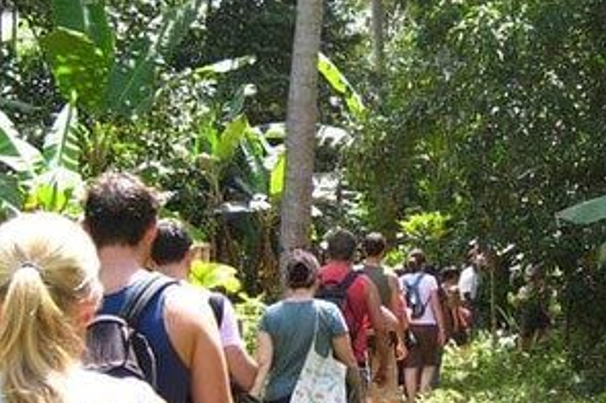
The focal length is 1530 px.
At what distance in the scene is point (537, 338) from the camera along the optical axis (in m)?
17.9

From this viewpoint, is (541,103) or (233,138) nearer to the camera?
(541,103)

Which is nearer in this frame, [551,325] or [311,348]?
[311,348]

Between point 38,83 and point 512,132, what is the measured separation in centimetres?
757

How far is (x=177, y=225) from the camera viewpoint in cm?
536

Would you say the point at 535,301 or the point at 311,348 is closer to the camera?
the point at 311,348

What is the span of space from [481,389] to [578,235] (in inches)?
71.3

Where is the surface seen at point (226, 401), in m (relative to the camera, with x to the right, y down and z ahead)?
(-0.20, 0.54, 4.14)

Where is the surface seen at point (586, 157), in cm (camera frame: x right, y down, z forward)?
(278, -44, 1484)

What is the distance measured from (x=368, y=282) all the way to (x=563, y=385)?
558cm

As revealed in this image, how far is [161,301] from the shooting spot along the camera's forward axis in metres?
4.14

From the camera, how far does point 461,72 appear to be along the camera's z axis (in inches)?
602

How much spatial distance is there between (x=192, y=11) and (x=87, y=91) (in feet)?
8.76

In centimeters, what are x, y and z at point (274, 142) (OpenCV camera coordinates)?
(-48, -100, 2624)

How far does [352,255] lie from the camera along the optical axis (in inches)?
366

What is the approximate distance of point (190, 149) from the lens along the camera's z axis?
17.7m

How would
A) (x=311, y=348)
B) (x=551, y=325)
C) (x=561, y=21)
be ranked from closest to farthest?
(x=311, y=348) → (x=561, y=21) → (x=551, y=325)

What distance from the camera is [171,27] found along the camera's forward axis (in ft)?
48.4

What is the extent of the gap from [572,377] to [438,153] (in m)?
2.72

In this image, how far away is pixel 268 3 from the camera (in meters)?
30.6

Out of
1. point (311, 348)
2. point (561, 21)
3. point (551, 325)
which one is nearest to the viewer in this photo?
point (311, 348)

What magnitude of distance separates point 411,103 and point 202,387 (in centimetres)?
1195

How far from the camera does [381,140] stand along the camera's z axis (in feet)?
53.1
